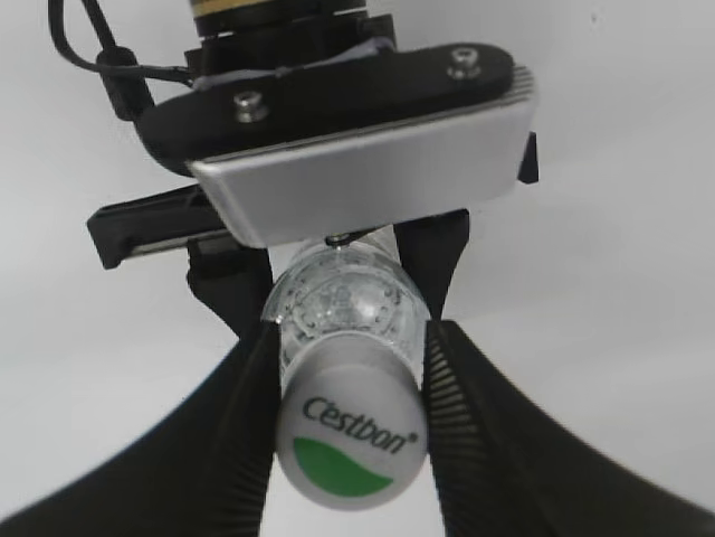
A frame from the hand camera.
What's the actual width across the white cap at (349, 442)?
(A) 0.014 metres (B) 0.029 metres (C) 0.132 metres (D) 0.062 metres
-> B
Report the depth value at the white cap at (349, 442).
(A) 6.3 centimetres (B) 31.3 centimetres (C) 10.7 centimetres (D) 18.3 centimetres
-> C
